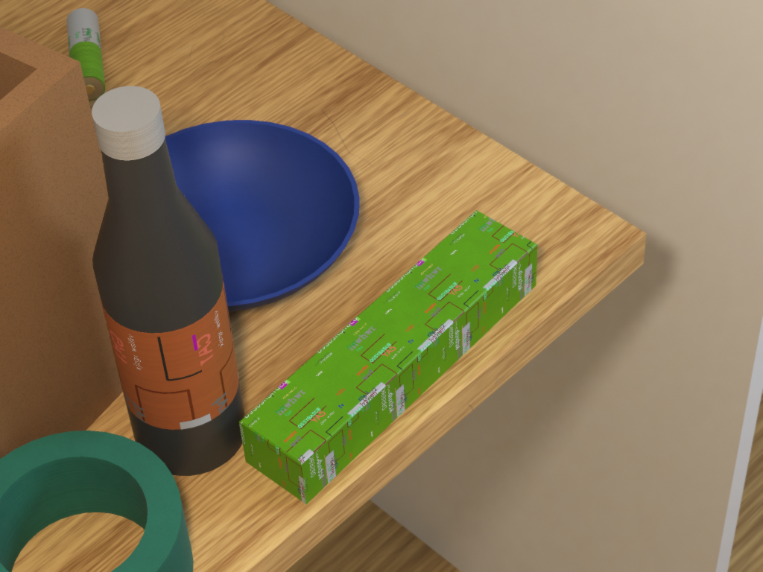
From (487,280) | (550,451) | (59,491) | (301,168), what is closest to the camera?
(59,491)

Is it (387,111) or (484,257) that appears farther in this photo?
(387,111)

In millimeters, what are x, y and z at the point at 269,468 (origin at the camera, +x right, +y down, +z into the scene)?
(-58, 94, 897)

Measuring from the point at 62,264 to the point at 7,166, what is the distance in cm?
8.2

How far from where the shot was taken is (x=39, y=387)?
0.878 metres

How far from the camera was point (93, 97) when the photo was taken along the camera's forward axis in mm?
1112

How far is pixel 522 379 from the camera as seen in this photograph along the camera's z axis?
1499mm

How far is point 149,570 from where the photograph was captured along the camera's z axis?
814mm

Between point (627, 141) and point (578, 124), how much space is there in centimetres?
4.5

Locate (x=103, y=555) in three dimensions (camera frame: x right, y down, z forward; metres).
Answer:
(-0.141, 0.137, 0.879)

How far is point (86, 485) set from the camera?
879mm

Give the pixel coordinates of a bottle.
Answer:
(163, 295)

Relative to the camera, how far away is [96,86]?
110.6cm

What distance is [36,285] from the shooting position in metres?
0.841

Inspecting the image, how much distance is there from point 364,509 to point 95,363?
993 mm

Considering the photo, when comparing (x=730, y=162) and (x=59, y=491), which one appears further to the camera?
(x=730, y=162)

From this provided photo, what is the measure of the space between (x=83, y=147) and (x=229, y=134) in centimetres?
22.6

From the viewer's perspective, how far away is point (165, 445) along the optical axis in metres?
0.892
